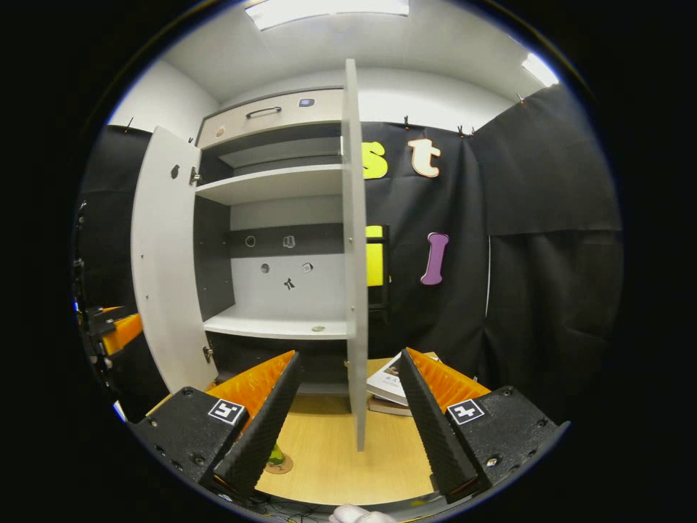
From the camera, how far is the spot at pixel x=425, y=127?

1.030 m.

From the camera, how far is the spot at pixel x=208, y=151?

0.484 m.

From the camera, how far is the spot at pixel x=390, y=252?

1.050 m.

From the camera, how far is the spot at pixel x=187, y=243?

0.495 m.

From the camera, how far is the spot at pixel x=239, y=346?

0.700 m.

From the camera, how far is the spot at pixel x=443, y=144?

1.043 m.

